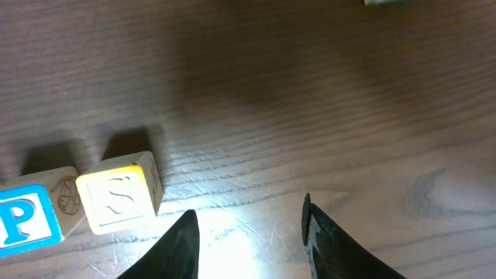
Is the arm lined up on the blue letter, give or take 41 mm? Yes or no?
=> no
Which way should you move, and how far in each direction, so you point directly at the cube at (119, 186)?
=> 59 mm left and 2 mm up in the tool frame.
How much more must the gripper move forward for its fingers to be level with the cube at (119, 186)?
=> Roughly 25 mm.
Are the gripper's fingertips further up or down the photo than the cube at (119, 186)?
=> In the photo, the gripper's fingertips appear further down.
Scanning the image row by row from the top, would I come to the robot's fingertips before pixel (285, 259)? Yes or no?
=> Yes.
